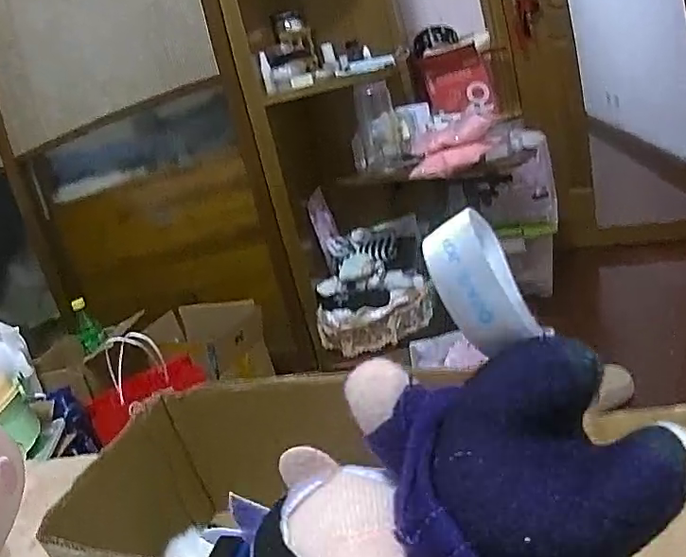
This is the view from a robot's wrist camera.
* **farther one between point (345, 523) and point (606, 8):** point (606, 8)
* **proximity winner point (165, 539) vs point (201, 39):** point (165, 539)
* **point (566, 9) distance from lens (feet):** 5.2
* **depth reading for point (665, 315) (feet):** 4.6
